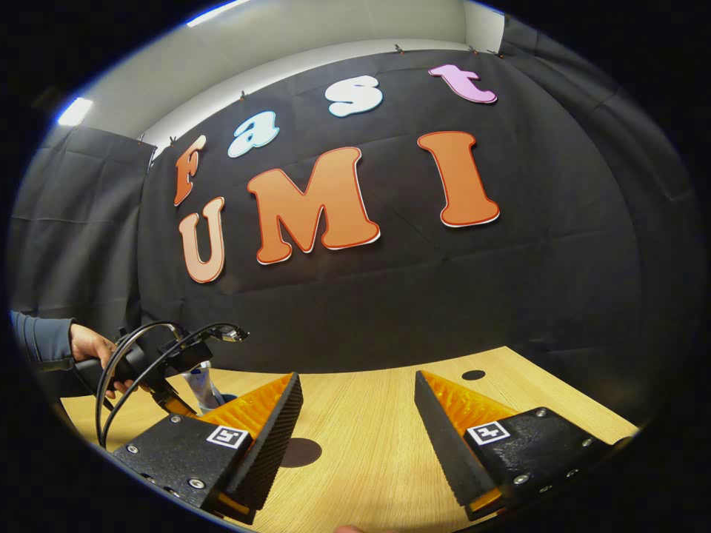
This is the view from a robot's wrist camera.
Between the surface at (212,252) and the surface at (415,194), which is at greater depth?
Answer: the surface at (212,252)
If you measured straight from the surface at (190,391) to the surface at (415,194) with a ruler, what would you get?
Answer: 86.4cm
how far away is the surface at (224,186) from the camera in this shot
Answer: 72.0cm
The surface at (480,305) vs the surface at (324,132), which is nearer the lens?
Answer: the surface at (480,305)
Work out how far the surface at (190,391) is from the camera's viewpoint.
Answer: 46.3cm
